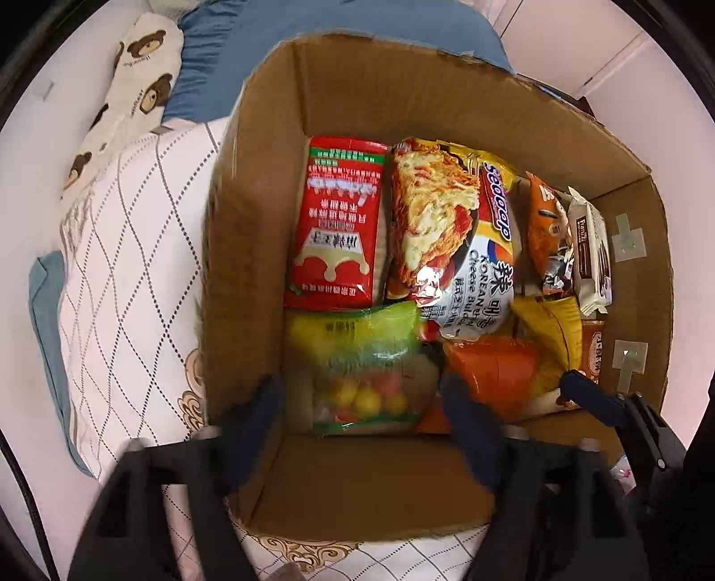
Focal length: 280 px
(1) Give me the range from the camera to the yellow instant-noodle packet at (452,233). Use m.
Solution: Looks like 0.165 m.
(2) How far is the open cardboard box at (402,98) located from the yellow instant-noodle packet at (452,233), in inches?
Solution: 3.8 in
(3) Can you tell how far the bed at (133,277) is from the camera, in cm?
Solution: Maybe 18.9 cm.
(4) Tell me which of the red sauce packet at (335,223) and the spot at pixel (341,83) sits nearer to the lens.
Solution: The spot at pixel (341,83) is the nearer one.
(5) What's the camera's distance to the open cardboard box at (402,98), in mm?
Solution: That's 139 mm.
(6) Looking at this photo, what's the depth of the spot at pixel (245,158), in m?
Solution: Estimated at 0.103 m.
